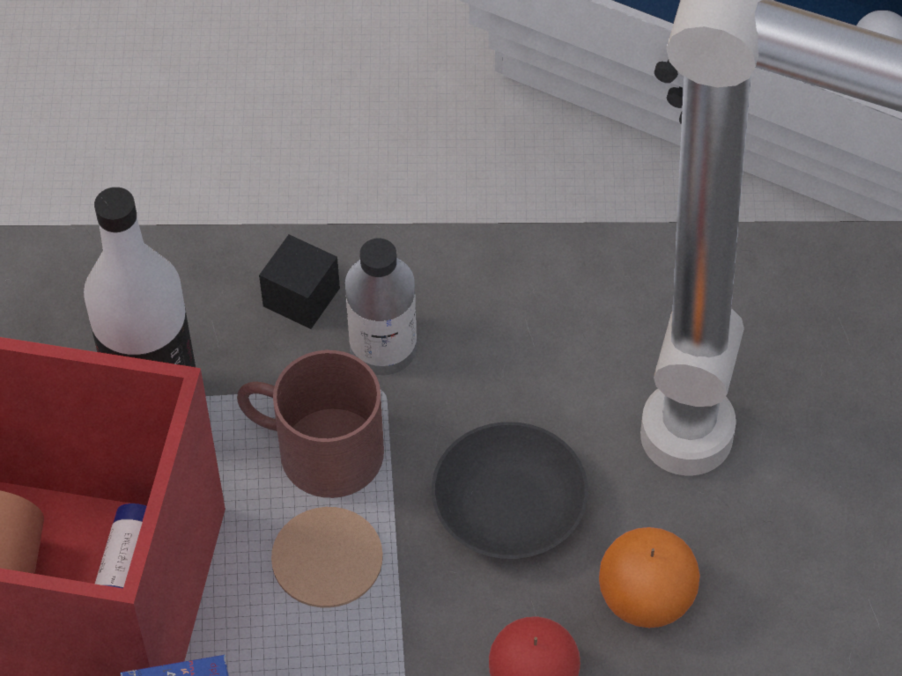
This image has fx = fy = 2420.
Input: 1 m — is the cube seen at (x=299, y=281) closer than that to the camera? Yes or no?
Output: no
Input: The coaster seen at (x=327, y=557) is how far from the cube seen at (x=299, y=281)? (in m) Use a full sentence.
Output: A string stretched from the cube seen at (x=299, y=281) to the coaster seen at (x=327, y=557) would measure 0.25 m.
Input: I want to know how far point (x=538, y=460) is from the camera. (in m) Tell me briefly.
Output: The distance between the lens and point (x=538, y=460) is 2.02 m.
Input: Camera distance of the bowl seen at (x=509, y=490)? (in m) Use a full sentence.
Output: Relative to the camera, the bowl seen at (x=509, y=490) sits at a depth of 2.01 m.
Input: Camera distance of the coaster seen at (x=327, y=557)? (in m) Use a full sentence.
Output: In camera coordinates, the coaster seen at (x=327, y=557) has a depth of 1.98 m.
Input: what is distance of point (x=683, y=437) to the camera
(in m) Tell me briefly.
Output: The camera sees point (x=683, y=437) at a depth of 2.00 m.
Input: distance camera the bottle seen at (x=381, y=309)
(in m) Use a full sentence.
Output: The z-distance from the camera to the bottle seen at (x=381, y=309) is 1.99 m.
